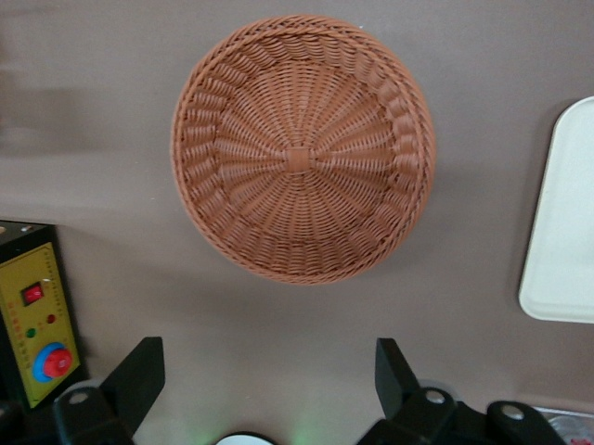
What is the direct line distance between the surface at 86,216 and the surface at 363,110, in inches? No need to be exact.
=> 17 inches.
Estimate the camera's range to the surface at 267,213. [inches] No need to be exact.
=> 18 inches.
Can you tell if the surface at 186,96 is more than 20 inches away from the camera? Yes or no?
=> No.
